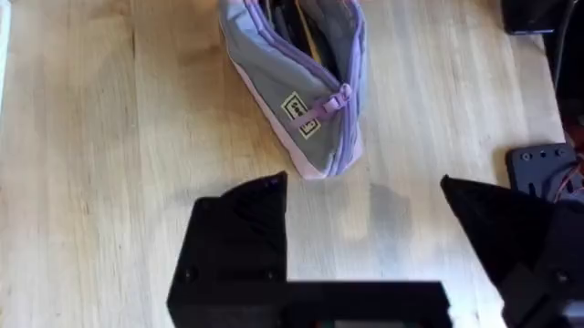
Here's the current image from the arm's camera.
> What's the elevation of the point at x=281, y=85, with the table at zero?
5.7 cm
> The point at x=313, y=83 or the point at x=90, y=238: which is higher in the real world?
the point at x=313, y=83
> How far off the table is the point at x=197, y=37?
0.0 cm
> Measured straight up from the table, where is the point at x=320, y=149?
5.2 cm
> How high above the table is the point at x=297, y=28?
5.6 cm
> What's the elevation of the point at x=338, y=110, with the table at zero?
8.2 cm
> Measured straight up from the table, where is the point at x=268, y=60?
7.4 cm
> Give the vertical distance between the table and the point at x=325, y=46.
6.7 cm
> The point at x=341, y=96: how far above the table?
9.3 cm
